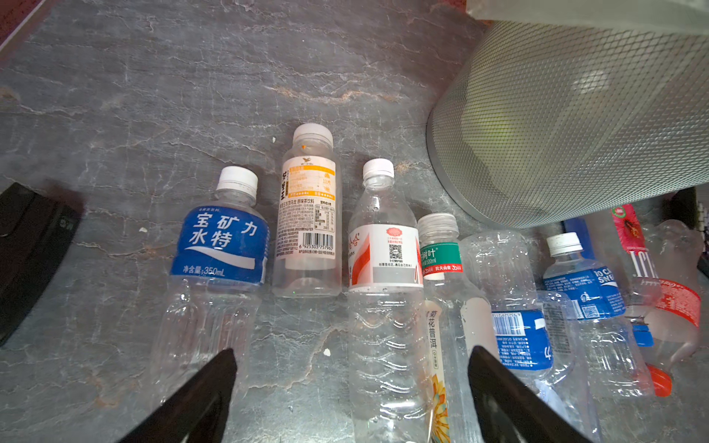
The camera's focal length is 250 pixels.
### Guess how far the spot at <58, 345> is from the lens. Report lengths in mm. A rough figure will do.
The camera is separated from the spot at <58, 345> by 177 mm.

### hey which is further back, the spot at <58, 213> or the spot at <644, 358>
For the spot at <58, 213> versus the spot at <644, 358>, the deeper object is the spot at <644, 358>.

### Which of these is closer to the viewer: the spot at <229, 18> or the spot at <387, 282>?
Looking at the spot at <229, 18> and the spot at <387, 282>, the camera sits closer to the spot at <387, 282>.

### Estimate the distance between the camera and the spot at <153, 260>. Report lengths in mm. A rough figure will do.
The camera sees the spot at <153, 260> at a depth of 209 mm.

### Depth estimate for the spot at <244, 65>, please. Report lengths in mm. A rough figure will do.
Seen from the camera, the spot at <244, 65> lies at a depth of 290 mm.

### How distant is the spot at <229, 18> from the spot at <644, 358> (mm)? A rough figure will do.
The spot at <644, 358> and the spot at <229, 18> are 677 mm apart.

### How much is the distance from the spot at <58, 345> to the spot at <244, 65> (mm)? A rough figure will do.
The vector from the spot at <58, 345> to the spot at <244, 65> has a length of 291 mm.

